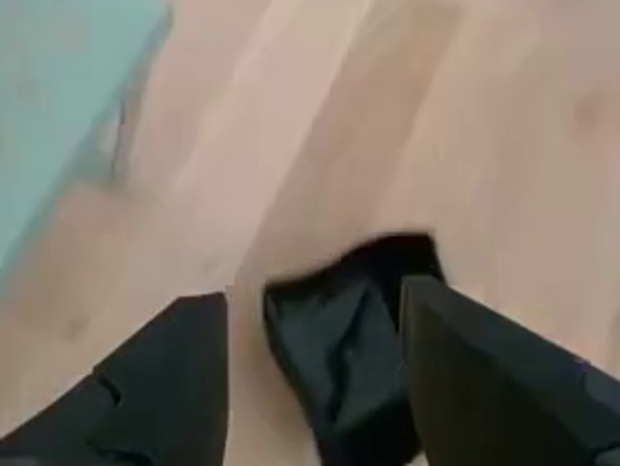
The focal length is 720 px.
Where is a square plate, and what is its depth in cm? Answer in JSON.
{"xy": [353, 355], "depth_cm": 31.2}
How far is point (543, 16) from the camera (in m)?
0.409
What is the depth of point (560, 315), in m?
0.361
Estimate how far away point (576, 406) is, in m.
0.065
